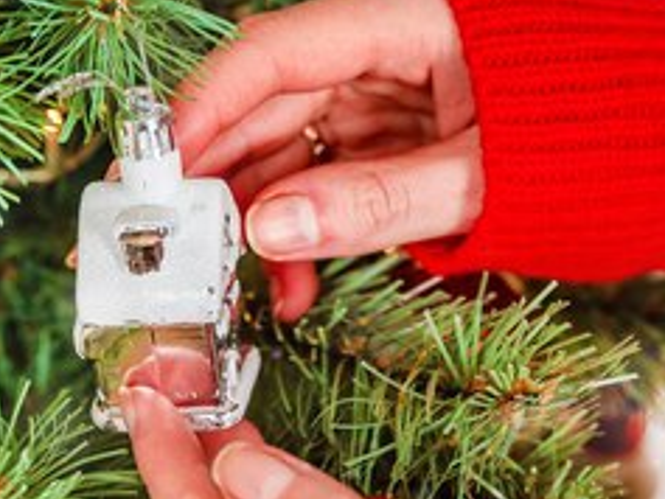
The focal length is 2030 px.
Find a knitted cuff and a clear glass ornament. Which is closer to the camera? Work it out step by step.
Knitted cuff: at (607, 119), depth ~ 51.8 cm
Clear glass ornament: at (161, 281), depth ~ 44.9 cm
Compare the depths: 44.9 < 51.8
Closer to the camera: clear glass ornament
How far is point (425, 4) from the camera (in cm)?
51.8
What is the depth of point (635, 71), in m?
0.53
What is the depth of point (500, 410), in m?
0.50
